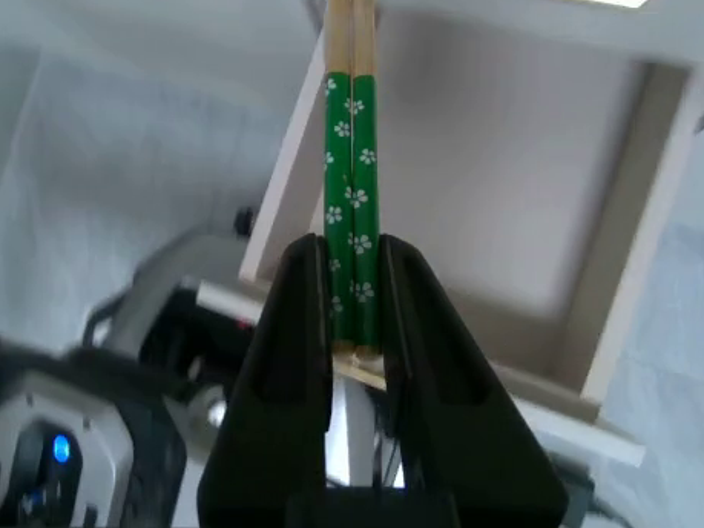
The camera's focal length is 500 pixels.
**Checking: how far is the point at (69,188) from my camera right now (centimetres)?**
around 114.3 cm

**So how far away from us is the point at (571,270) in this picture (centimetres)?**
around 60.3 cm

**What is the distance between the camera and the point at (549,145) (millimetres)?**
around 611 mm

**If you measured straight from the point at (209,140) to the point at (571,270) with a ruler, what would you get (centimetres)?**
around 78.4 cm

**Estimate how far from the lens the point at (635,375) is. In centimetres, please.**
around 92.6 cm

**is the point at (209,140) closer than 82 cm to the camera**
no

